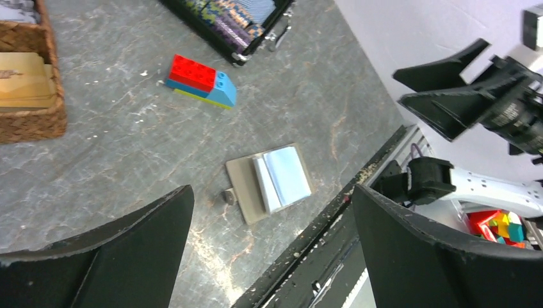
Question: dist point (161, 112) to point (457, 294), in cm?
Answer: 41.5 cm.

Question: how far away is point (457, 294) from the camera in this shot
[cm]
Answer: 6.4 cm.

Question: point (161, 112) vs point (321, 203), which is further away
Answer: Point (321, 203).

